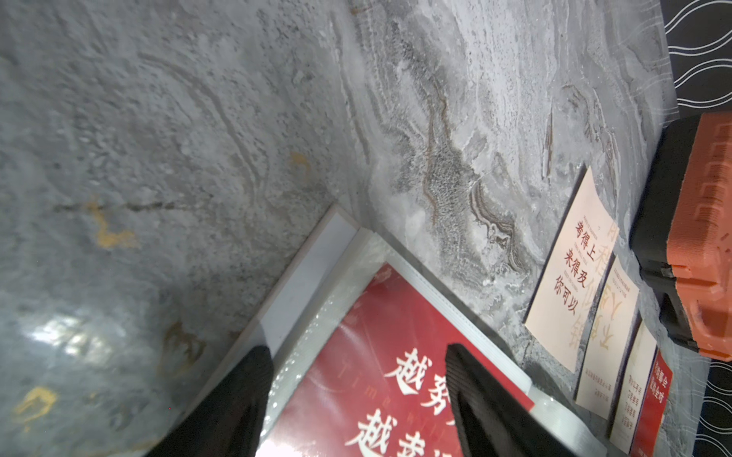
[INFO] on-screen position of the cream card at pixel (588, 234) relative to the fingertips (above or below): above
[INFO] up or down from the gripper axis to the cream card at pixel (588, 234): down
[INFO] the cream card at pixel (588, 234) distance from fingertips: 25 cm
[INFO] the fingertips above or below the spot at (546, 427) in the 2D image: above
